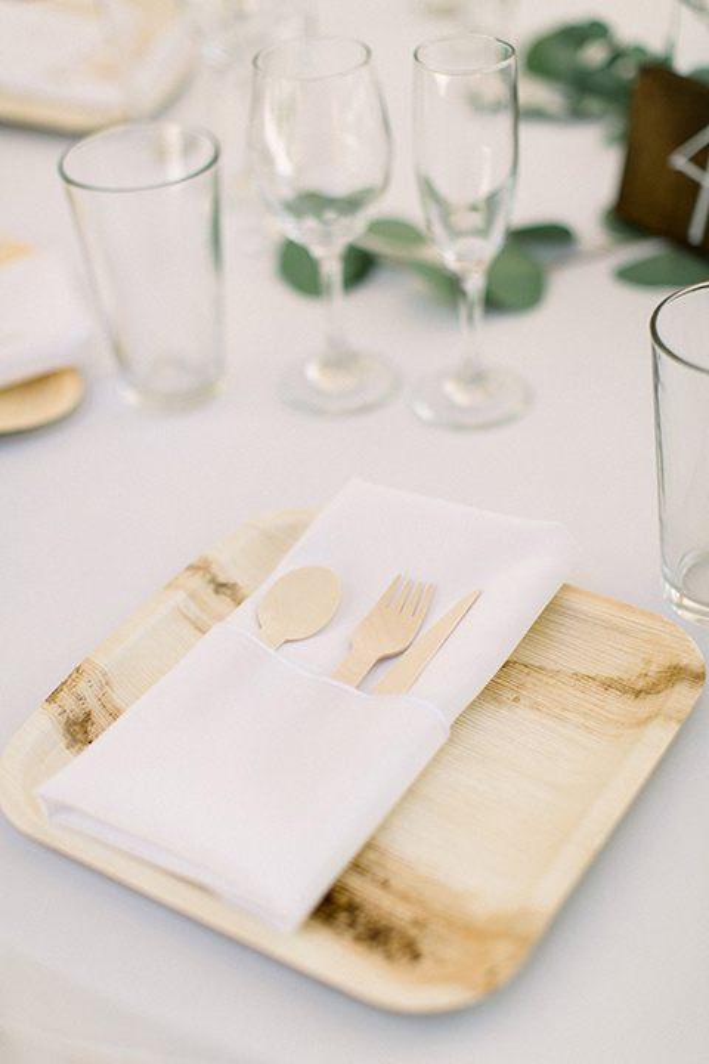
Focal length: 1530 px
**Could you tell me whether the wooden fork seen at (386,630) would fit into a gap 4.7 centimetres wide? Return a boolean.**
True

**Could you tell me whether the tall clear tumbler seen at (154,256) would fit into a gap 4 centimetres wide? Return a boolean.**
False

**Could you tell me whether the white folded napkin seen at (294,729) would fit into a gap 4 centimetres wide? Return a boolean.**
False

